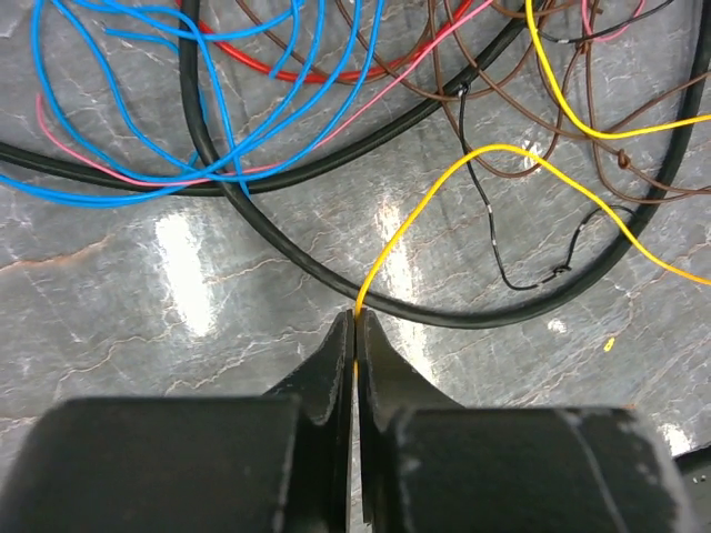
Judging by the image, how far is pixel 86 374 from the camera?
168 mm

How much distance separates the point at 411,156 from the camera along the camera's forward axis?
182 millimetres

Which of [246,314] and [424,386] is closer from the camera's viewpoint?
[424,386]

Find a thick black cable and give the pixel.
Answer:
(283, 245)

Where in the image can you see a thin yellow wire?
[430, 193]

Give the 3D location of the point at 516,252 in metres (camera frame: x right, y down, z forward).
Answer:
(0.070, -0.007, 0.199)

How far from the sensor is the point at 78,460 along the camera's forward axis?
0.101 ft

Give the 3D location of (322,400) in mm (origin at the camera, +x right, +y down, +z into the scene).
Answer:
(-7, 23, 76)

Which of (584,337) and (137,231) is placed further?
(584,337)

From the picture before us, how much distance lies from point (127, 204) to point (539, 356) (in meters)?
0.19

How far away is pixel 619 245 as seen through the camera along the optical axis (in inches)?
8.10

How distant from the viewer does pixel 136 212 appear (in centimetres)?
16.4

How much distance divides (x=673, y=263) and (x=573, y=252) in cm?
6.0

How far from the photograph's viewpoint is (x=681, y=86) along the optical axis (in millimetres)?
201

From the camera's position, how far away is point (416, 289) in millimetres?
191

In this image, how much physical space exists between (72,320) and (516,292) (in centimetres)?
18.6

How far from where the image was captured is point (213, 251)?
0.17 metres

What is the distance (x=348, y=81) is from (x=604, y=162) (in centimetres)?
12.5

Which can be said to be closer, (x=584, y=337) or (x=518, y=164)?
(x=518, y=164)
